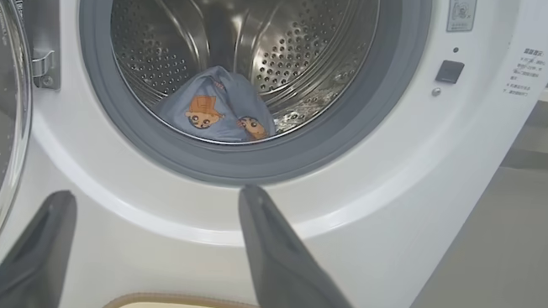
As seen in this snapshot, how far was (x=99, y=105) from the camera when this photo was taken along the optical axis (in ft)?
1.251

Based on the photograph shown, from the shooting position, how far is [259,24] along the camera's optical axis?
698 millimetres

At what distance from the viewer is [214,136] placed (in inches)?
20.22

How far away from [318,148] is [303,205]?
7.4cm

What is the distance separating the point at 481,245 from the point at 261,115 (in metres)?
0.659

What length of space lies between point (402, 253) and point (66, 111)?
41.1cm

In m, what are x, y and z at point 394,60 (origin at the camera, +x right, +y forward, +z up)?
(0.110, 0.414, 0.088)

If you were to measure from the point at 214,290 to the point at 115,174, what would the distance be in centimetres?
19.4

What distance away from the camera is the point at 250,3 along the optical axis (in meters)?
0.675

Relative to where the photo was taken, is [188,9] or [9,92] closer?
[9,92]

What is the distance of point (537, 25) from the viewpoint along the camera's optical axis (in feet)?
1.325

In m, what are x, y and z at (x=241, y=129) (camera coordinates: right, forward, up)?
(-0.043, 0.543, 0.032)

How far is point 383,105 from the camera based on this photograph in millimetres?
438

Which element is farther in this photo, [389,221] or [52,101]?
[389,221]

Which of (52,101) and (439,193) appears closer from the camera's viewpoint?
(52,101)

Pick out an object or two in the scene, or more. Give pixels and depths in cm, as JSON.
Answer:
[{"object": "white washing machine", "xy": [481, 111], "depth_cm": 44.2}]

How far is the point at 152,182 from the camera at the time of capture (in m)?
0.439

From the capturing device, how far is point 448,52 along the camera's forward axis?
421mm
